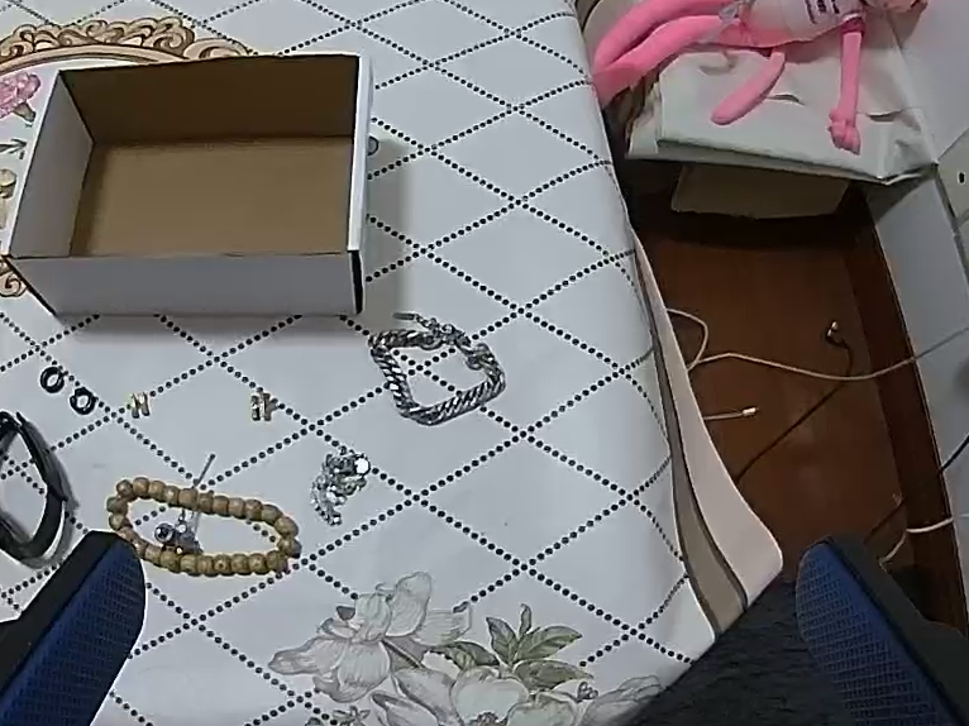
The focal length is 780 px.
Q: If a second camera were placed far out along the first camera's view direction, facing back at it, which object would it see as closer, the silver charm at pixel 430,332 or the pink plush toy at pixel 782,6?
(A) the pink plush toy
(B) the silver charm
A: A
Q: If the camera pans right, does the pink plush toy at pixel 782,6 leave the frame later or earlier than whatever is at the centre right now?
(A) earlier
(B) later
A: B
Q: Is the claim 'the silver charm at pixel 430,332 is nearer the camera than the pink plush toy at pixel 782,6' false?
(A) no
(B) yes
A: A
Q: Which image half, right or left, should the arm drop a lid in so it shares a side with the white cardboard box at pixel 177,184?
(A) right
(B) left
A: B
Q: Would pulling the pink plush toy at pixel 782,6 toward the silver charm at pixel 430,332 mean dragging it to the right in the image?
(A) yes
(B) no
A: B
Q: If the white cardboard box at pixel 177,184 is the target, which direction of camera turn would correct the aim, right or left?
(A) right
(B) left
A: B
